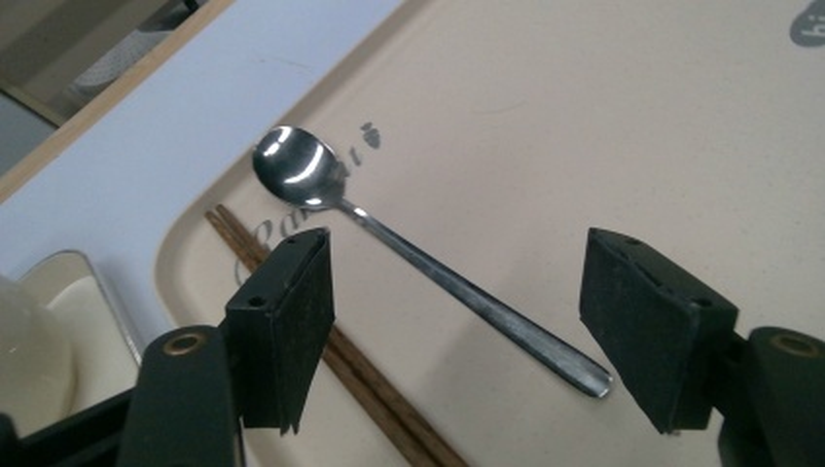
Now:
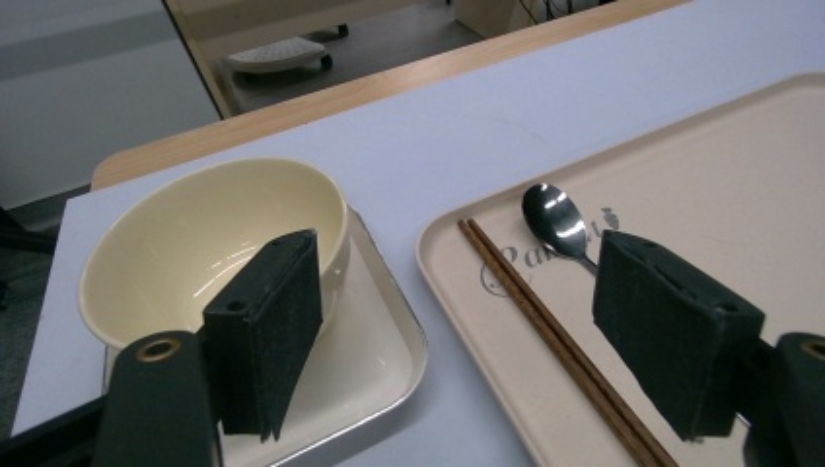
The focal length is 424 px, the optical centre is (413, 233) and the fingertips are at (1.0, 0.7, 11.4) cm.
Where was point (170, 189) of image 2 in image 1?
out of view
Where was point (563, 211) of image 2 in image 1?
[289, 151]
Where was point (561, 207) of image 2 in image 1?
[285, 147]
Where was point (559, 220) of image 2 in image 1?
[288, 164]
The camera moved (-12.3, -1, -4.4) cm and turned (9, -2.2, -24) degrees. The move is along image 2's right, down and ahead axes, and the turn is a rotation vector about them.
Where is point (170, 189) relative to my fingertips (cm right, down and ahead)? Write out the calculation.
Same point in image 1: out of view, so can't triangulate
Depth by eye ≈ 22.5 cm
Right of the camera = (x − centre x) × depth ÷ focal length = (170 − 413) × 22.5 ÷ 424 = -12.9 cm
Down from the camera = (y − centre y) × depth ÷ focal length = (189 − 233) × 22.5 ÷ 424 = -2.3 cm
Offset = (right, down, depth) − fingertips = (-12.9, -2.3, 22.5) − (1.0, 0.7, 11.4) = (-13.9, -3.0, 11.1) cm
Between the fingers? no
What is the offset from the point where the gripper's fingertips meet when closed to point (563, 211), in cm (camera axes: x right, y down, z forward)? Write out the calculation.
Same point in image 1: (289, 151)
Lens distortion: small
With the camera's turn undone = (289, 151) rotated by (-9, 2.2, 24) degrees = (338, 179)
Parallax in x = 338 − 563 = -225 px
Pixels from centre = 338 − 413 = -75 px
Depth = (focal length × move right − pixels from centre × move ahead) ÷ parallax = (424 × (-12.3) − (-75) × (-4.4)) ÷ (-225) = (-5215.2 − 330) ÷ (-225) = -5545.2 ÷ (-225) = 24.6 cm
Right of the camera = (x − centre x) × depth ÷ focal length = (563 − 413) × 24.6 ÷ 424 = 8.7 cm
Down from the camera = (y − centre y) × depth ÷ focal length = (211 − 233) × 24.6 ÷ 424 = -1.3 cm
Offset = (right, down, depth) − fingertips = (8.7, -1.3, 24.6) − (1.0, 0.7, 11.4) = (7.7, -2.0, 13.2) cm
Between the fingers? no
